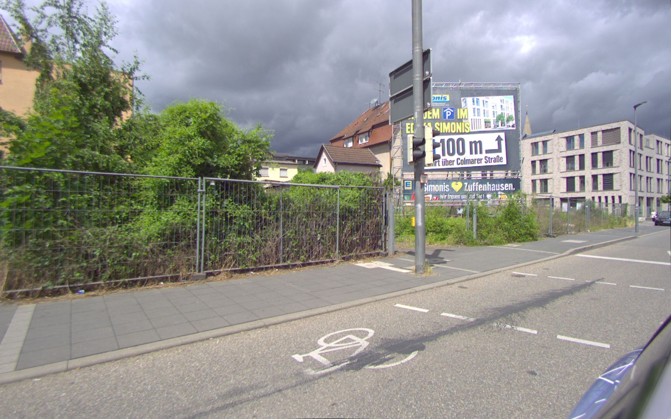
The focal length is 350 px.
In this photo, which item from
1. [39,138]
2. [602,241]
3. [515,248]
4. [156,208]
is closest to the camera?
[39,138]

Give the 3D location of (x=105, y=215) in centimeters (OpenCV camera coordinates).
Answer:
(-483, 21, 741)

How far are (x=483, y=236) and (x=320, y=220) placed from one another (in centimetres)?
780

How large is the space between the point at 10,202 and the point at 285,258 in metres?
4.89

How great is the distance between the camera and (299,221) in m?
8.42

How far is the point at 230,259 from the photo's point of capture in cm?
737

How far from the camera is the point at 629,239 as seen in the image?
16.1 meters

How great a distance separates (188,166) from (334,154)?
882 inches

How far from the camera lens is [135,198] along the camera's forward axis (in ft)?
26.2

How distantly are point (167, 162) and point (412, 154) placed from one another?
16.7 ft

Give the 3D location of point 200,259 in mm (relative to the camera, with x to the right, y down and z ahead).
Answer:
(-2597, 1027, 6886)

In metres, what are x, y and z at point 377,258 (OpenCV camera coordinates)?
(1.26, 1.40, 9.44)

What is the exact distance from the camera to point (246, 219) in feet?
25.1

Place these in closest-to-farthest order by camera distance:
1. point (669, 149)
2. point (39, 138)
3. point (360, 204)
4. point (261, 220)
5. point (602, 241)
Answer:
point (39, 138)
point (261, 220)
point (360, 204)
point (602, 241)
point (669, 149)

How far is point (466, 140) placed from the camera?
17.2m

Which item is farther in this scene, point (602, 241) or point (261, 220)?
point (602, 241)

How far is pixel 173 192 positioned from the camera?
24.6ft

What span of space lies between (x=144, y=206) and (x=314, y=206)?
152 inches

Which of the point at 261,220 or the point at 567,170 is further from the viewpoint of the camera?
the point at 567,170

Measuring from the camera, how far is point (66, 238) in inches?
225

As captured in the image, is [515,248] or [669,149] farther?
[669,149]

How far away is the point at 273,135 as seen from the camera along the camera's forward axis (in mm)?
8184

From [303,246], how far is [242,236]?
1.57 m
